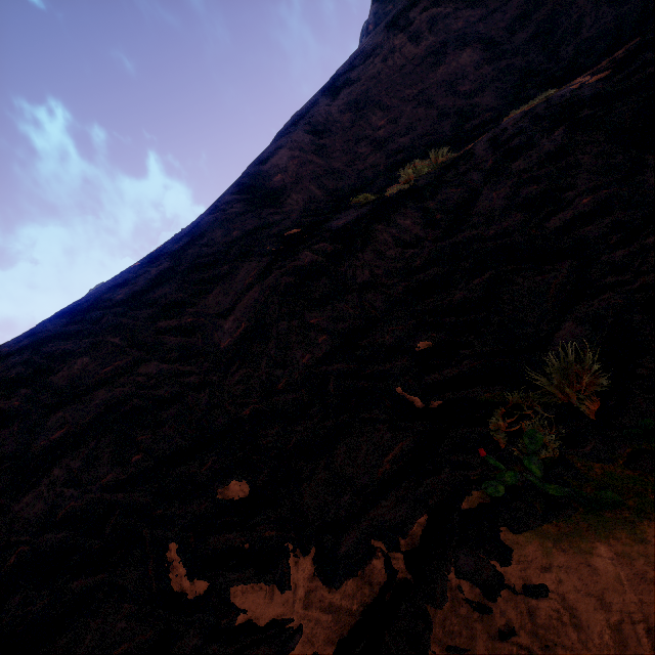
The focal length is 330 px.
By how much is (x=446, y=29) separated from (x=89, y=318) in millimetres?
12977

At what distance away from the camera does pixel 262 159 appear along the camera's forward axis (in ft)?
33.1

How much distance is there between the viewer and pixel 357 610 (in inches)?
97.0

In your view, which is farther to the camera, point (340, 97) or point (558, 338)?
point (340, 97)

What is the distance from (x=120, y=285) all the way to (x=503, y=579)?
8.89 metres

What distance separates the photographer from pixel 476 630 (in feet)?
6.91

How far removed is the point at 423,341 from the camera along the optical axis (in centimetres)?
463

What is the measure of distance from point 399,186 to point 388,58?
6.84 meters

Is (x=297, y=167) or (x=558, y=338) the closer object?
(x=558, y=338)

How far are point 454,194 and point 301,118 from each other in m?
7.68

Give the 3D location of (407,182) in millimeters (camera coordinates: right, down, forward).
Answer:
(1819, -3278, 7414)

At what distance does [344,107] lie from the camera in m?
10.6

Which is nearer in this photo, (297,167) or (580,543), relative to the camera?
(580,543)

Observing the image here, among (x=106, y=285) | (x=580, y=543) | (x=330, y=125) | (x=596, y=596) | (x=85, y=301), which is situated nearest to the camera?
(x=596, y=596)

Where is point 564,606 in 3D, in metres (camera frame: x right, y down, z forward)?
(1.49, 1.75, 2.05)

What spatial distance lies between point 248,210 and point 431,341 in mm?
6601

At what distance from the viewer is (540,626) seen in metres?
2.01

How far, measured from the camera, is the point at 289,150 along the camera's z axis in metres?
10.1

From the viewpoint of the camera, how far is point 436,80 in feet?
32.3

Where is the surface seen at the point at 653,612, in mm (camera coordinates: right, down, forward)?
(1849, 1617, 1857)

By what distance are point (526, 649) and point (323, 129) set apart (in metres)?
11.8

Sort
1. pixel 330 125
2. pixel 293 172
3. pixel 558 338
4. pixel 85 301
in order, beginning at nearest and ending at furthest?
pixel 558 338 → pixel 85 301 → pixel 293 172 → pixel 330 125

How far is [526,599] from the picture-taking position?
7.06 feet
